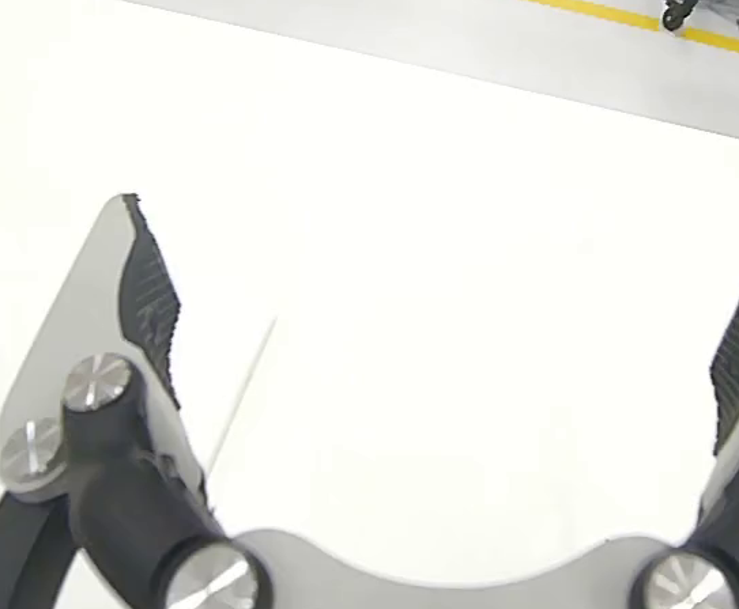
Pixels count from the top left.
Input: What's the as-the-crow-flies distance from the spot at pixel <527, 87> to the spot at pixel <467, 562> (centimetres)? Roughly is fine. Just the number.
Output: 158
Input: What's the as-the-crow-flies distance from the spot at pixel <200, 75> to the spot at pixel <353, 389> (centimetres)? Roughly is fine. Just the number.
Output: 26
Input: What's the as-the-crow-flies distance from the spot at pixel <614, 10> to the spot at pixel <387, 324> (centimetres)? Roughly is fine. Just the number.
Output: 204
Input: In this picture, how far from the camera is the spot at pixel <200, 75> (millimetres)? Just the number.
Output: 445
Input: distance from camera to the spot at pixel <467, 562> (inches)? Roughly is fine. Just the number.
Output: 12
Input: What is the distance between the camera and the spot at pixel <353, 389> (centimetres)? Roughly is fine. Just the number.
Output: 33
